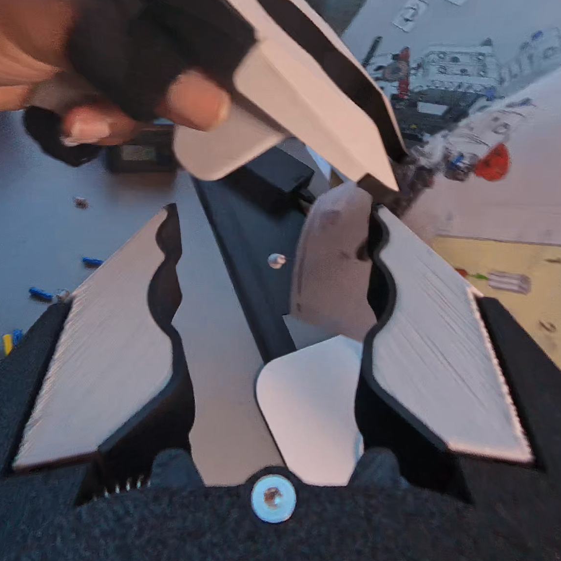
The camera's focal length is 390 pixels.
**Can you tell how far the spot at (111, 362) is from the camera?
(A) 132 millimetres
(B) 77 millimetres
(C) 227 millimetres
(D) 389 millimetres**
(B)

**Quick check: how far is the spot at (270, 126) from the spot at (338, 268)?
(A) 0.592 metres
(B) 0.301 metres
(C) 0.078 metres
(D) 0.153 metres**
(C)

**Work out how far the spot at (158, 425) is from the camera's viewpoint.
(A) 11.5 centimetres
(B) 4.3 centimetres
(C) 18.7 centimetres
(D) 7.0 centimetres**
(D)

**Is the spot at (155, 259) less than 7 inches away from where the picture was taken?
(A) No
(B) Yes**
(B)

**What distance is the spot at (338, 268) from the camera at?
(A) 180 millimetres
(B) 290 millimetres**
(A)

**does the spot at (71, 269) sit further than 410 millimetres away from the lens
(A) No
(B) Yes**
(A)

